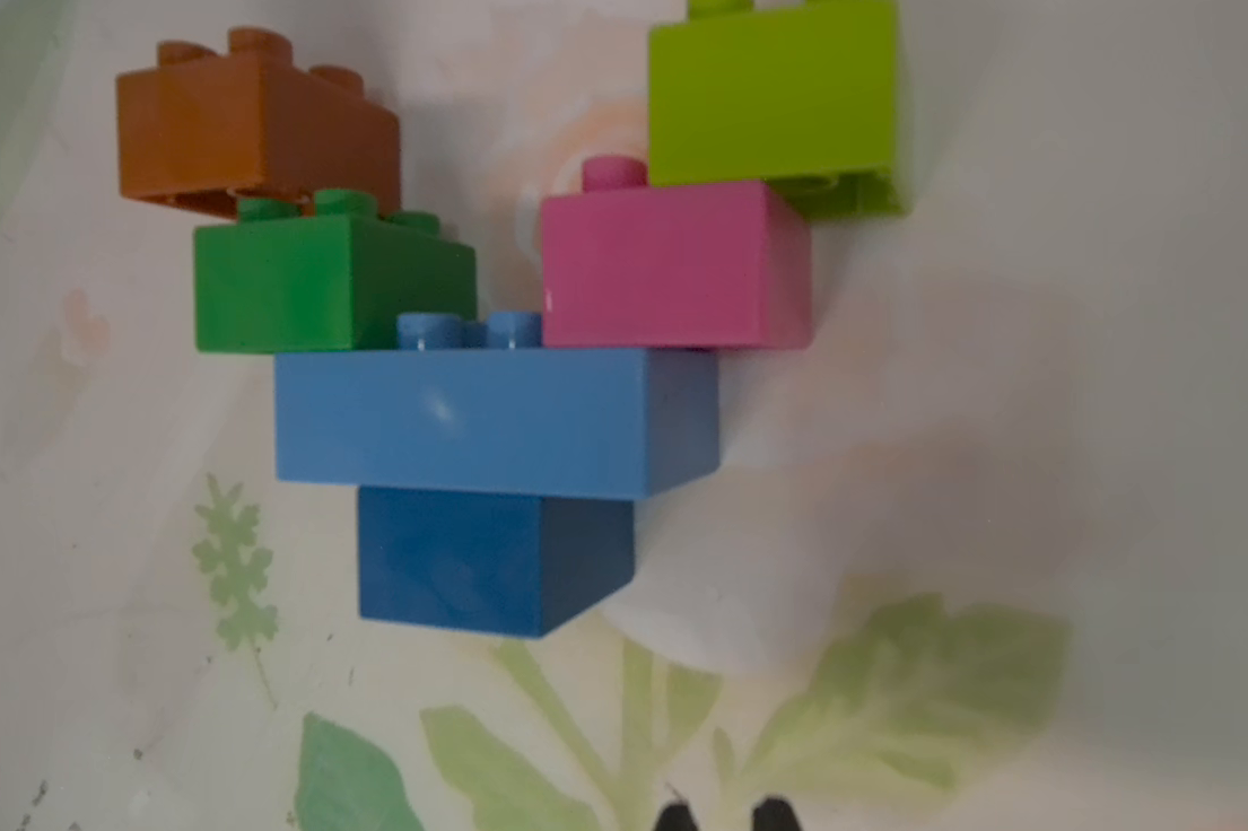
(1) If a tool sweeps the pink brick at <670, 264> leftward in the camera image, does the pink brick at <670, 264> get closer to the green brick at <302, 283>? Format: JSON
Solution: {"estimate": "yes"}
(2) If a pointer landed on the brown lego brick at <241, 123> when it was meant for the pink brick at <670, 264>, which direction would correct it, left or right? Format: JSON
Solution: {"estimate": "right"}
(3) If the robot must leave behind whichever item appears nearer the bottom of the photo, which of the pink brick at <670, 264> or the brown lego brick at <241, 123> does it take? Format: JSON
Solution: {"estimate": "the brown lego brick"}
